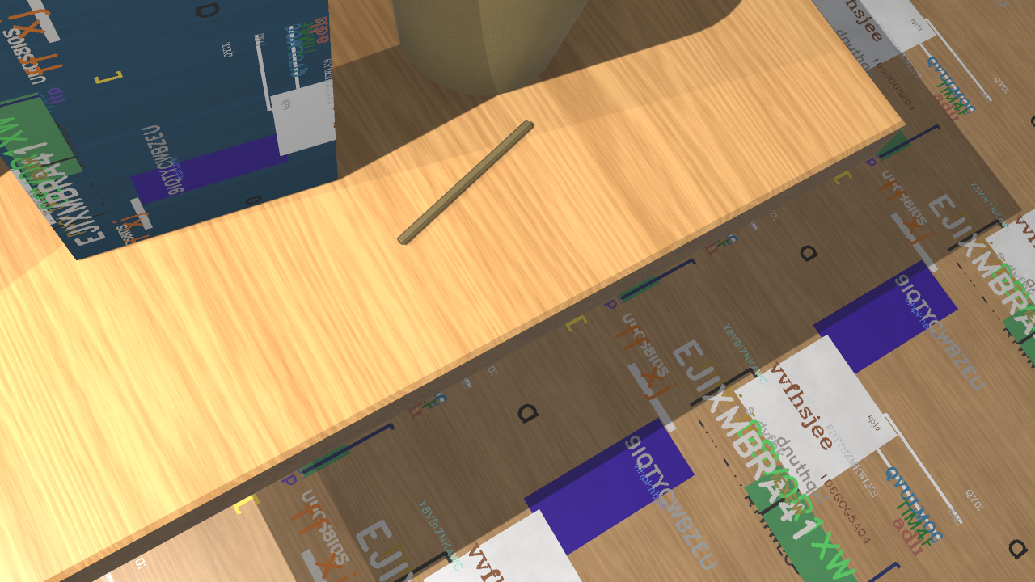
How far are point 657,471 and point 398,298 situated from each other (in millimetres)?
674

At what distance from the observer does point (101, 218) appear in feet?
1.01

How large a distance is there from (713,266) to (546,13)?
2.515 feet

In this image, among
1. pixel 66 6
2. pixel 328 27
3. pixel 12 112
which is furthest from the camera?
pixel 328 27

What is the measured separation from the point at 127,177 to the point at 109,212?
0.02 meters

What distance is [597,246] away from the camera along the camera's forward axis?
0.36m

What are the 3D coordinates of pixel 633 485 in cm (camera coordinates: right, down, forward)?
(11.3, 18.9, 95.8)

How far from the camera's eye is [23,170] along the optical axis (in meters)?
0.27

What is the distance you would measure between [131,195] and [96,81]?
0.06 meters

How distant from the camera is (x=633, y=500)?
0.95m

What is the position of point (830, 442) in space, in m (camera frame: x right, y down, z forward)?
(0.319, 0.154, 1.003)

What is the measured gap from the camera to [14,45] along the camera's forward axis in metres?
0.22

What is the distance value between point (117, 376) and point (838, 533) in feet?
2.69

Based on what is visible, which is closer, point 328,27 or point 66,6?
point 66,6

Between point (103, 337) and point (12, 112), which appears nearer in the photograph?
point (12, 112)

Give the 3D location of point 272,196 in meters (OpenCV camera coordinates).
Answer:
(-0.085, -0.033, 0.342)

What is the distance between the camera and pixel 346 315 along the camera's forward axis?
335 mm

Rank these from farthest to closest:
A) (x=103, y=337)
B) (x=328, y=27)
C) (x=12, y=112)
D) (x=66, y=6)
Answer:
(x=103, y=337)
(x=328, y=27)
(x=12, y=112)
(x=66, y=6)

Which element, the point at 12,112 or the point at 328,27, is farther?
the point at 328,27

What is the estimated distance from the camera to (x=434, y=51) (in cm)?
34.7

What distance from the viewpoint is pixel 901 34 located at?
1198 mm

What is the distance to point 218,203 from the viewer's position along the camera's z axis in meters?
0.33

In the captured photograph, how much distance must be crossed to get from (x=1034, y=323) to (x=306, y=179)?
987mm
